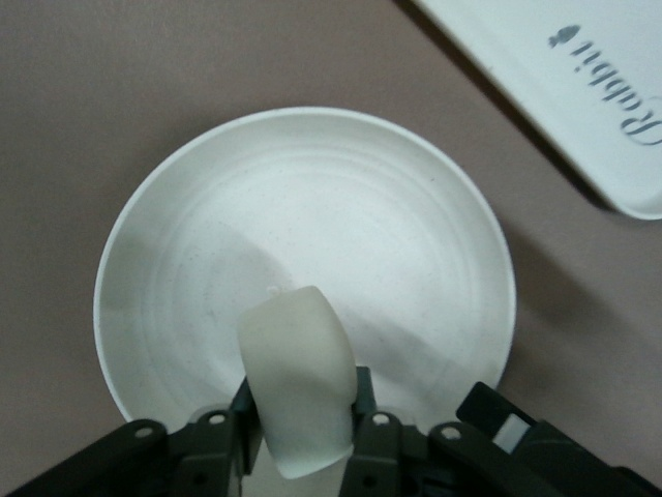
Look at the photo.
> what is distance of the bun to the camera
Reply in plain English.
Measured from the camera, the bun is 13.0 cm away.
> the bun, width
Reply in plain English.
Width-wise, the bun comes in at 3.5 cm.
> how big is the bun lengthwise
Reply in plain English.
A ruler laid along the bun would read about 6.0 cm.
